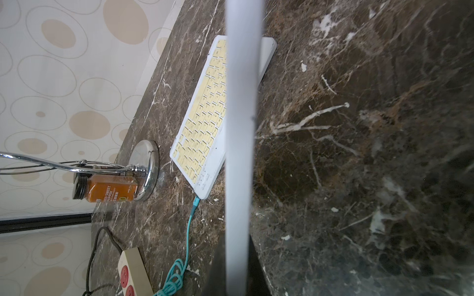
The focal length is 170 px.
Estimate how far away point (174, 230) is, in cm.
30.7
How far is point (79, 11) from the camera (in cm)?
40.5
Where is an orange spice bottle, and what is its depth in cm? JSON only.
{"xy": [99, 188], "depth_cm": 33.5}
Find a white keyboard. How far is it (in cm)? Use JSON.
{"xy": [198, 149], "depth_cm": 29.4}
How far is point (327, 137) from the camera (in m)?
0.165
